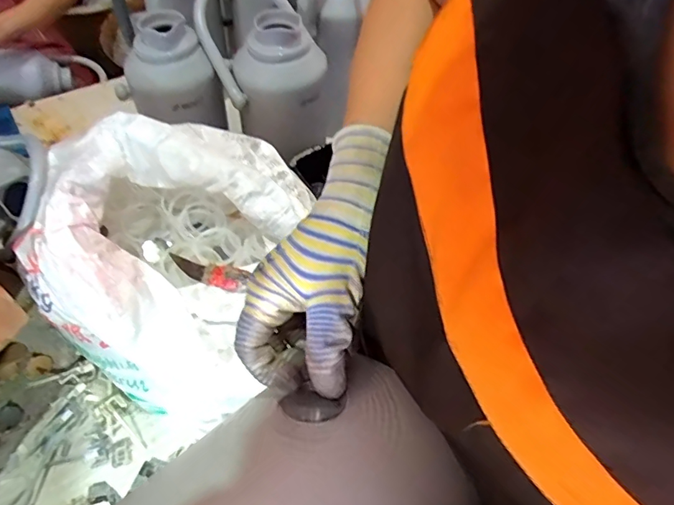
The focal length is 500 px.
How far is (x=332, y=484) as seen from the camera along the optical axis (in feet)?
0.854

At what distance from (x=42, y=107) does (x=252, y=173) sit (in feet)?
2.660

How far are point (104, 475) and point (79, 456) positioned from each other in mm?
52

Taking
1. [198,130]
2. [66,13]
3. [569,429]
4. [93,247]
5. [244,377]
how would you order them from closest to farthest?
[569,429], [93,247], [244,377], [198,130], [66,13]

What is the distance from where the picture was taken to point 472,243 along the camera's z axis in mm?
195

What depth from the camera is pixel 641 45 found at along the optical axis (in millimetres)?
167

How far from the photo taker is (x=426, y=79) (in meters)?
0.238

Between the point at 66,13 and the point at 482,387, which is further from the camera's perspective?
the point at 66,13

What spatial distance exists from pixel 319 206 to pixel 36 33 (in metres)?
1.417

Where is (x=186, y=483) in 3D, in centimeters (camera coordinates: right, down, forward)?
(-8.1, 12.5, 26.4)

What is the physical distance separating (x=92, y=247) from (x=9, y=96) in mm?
1029

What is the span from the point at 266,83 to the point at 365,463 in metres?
0.711

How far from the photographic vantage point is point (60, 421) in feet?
2.375

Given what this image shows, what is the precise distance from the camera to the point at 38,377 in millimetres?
760

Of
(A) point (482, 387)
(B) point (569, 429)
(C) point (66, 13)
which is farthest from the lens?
(C) point (66, 13)

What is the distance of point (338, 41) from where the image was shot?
100.4cm

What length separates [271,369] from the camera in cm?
30.7

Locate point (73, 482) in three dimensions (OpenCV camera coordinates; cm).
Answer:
(-37.0, 32.5, 67.5)

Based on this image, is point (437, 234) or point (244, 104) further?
point (244, 104)

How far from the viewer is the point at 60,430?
2.360 feet

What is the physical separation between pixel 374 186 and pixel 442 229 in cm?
10.2

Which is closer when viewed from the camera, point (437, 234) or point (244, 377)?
point (437, 234)

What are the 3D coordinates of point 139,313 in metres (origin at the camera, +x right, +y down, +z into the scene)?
(-0.242, 0.075, 0.595)
